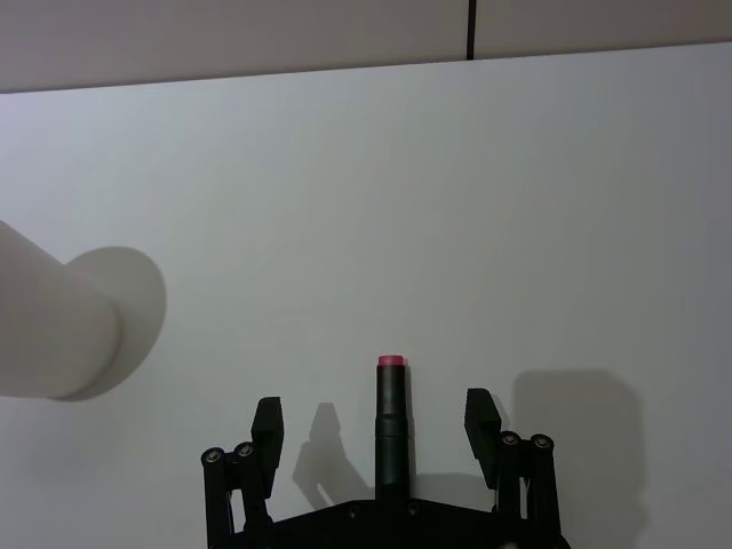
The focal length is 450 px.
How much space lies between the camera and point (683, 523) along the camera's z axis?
0.618ft

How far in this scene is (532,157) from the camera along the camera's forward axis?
0.878 feet

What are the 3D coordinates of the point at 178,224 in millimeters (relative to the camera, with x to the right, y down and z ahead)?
(-117, -32, 285)

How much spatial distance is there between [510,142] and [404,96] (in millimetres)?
78

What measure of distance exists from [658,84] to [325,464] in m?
0.295

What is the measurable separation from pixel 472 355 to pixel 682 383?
0.097 meters

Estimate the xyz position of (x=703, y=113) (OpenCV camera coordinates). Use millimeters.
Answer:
(199, -95, 262)

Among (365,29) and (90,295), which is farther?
(365,29)

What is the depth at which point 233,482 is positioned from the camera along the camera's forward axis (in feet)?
0.456

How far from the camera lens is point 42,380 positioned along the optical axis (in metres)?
0.221

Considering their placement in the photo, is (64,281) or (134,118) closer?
(64,281)

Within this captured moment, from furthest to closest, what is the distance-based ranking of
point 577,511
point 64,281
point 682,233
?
point 682,233, point 64,281, point 577,511

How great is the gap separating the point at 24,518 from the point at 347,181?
0.248 meters

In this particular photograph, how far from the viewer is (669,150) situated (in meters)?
0.257

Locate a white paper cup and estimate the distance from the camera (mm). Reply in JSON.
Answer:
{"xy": [52, 332], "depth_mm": 207}

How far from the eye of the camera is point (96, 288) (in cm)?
25.3

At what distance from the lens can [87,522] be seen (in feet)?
0.723

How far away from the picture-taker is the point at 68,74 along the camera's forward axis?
0.338m
